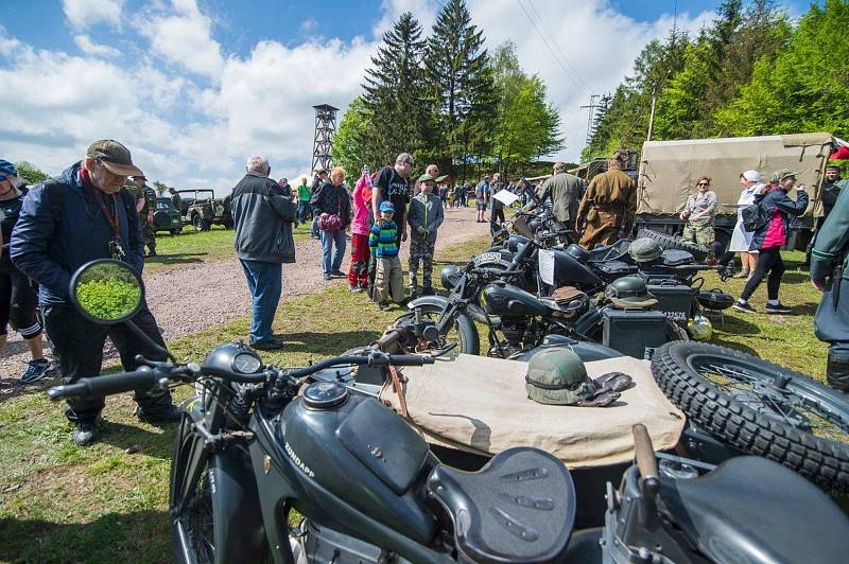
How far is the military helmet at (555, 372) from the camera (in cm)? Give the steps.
Opposite edges: (525, 386), (595, 386)
Physical size ≈ 27.6 cm
Size in pixels = 595 − 525 = 70 px
Focal length ≈ 430 px
Depth = focal length × physical size / size in pixels = 430 × 27.6 / 70 = 169.5 cm
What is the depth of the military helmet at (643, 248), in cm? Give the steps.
Opposite edges: (628, 250), (662, 250)
Physical size ≈ 38.3 cm
Size in pixels = 662 − 628 = 34 px
Depth = focal length × physical size / size in pixels = 430 × 38.3 / 34 = 484.4 cm
